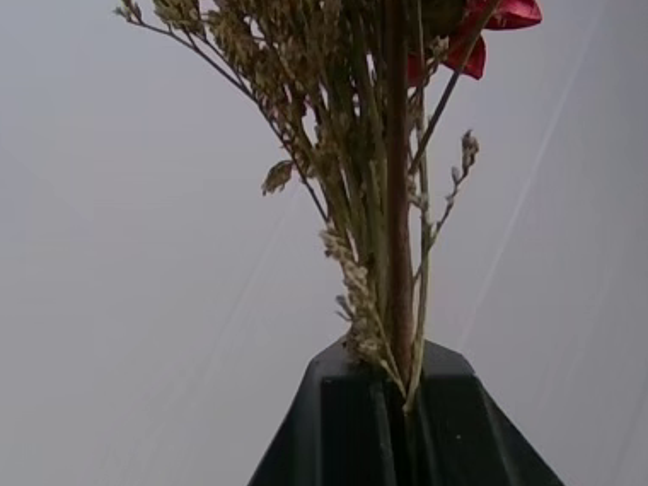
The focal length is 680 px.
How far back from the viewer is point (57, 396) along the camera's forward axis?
0.545 metres

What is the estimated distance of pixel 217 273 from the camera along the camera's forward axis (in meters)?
0.660

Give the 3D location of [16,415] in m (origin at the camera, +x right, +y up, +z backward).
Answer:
(-0.246, -0.138, -0.520)

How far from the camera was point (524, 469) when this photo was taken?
0.065m

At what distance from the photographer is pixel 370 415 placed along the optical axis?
7.0 cm

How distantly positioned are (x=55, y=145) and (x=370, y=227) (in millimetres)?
509

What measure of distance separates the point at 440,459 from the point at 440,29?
51mm

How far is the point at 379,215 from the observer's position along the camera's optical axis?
0.277 ft

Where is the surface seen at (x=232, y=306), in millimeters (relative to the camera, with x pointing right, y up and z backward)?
(-92, -65, -676)

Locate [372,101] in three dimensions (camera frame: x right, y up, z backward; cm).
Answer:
(0.6, 1.7, -8.5)

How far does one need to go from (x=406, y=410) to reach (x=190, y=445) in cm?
61.6

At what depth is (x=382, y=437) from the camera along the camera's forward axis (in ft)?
0.220

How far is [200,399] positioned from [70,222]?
0.217m

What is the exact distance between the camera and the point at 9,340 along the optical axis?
1.695ft

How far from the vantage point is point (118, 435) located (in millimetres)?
588

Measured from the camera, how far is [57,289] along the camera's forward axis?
0.544 meters

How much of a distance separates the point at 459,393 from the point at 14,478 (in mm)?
548

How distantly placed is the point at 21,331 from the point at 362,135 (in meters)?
0.508
